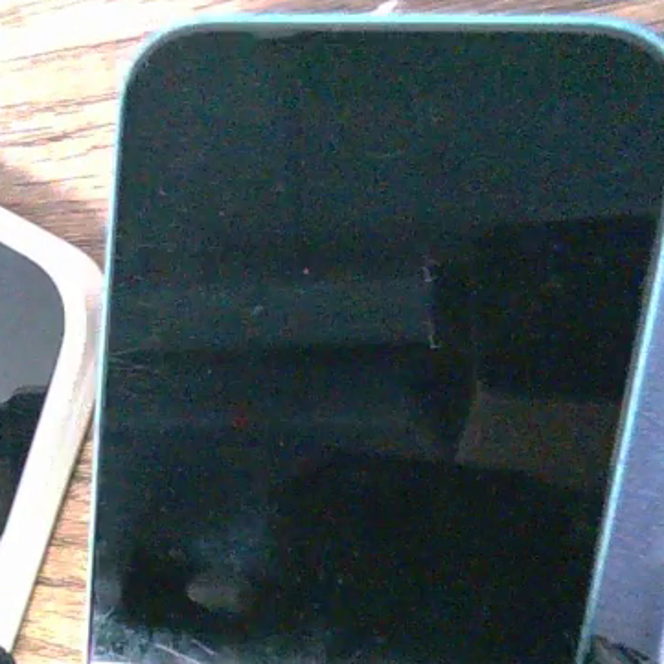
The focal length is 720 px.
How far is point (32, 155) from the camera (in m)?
0.136
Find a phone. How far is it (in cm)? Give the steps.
Position in the image: (389, 243)
Edges: (98, 431), (622, 457)
Span in pixels = sqrt((622 - 98)**2 + (457 - 431)**2) = 525 px
True span ~ 7.0 cm
Depth = focal length * true span / span in pixels = 720 * 7.0 / 525 = 9.6 cm
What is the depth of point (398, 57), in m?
0.085
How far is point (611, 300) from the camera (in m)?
0.082
